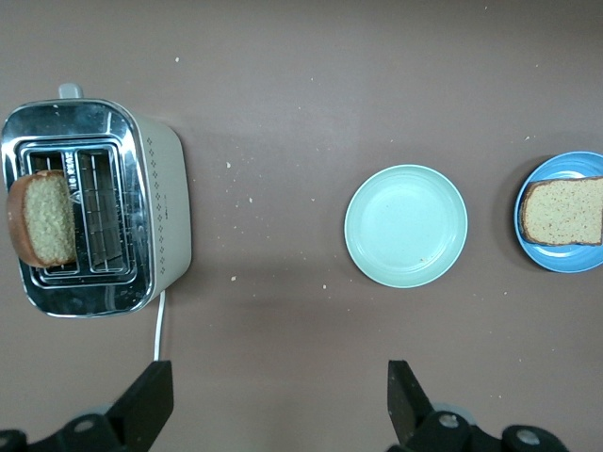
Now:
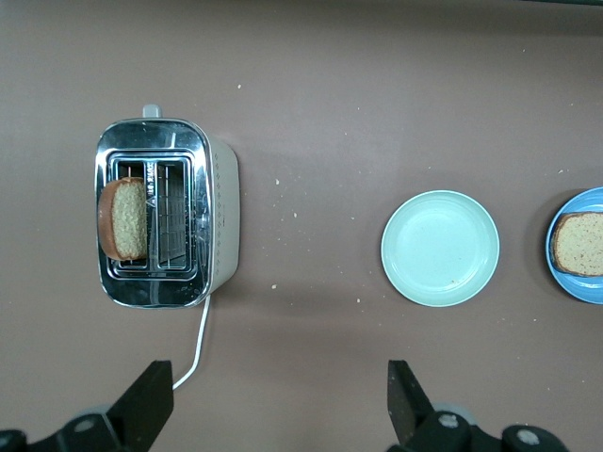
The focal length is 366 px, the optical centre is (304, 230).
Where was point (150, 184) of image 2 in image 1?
[71, 177]
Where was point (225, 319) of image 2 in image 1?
[184, 317]
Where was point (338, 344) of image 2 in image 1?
[306, 333]
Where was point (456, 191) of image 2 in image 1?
[421, 165]
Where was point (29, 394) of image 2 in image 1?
out of view
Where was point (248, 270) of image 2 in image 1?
[204, 263]
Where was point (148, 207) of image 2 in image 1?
[72, 204]
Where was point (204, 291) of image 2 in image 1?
[148, 293]
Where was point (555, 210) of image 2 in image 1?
[523, 179]
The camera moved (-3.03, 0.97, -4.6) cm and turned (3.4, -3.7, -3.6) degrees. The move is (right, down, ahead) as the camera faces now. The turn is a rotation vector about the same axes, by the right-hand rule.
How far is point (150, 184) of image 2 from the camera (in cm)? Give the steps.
In image 1: (71, 177)
Lens distortion: small
With the camera's turn undone = (71, 177) rotated by (-3.4, 3.7, 3.6) degrees = (107, 187)
Parallax in x = 107 − 150 = -43 px
Pixels from centre = 107 − 304 = -197 px
Depth = (focal length × move right − pixels from centre × move ahead) ÷ parallax = (366 × (-3.03) − (-197) × (-4.6)) ÷ (-43) = (-1108.98 − 906.2) ÷ (-43) = -2015.18 ÷ (-43) = 46.9 cm
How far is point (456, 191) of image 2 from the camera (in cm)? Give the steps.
In image 1: (421, 165)
Lens distortion: small
With the camera's turn undone = (421, 165) rotated by (-3.4, 3.7, 3.6) degrees = (450, 194)
Parallax in x = 450 − 456 = -6 px, too small to triangulate
Estimated depth ≈ 63.1 cm
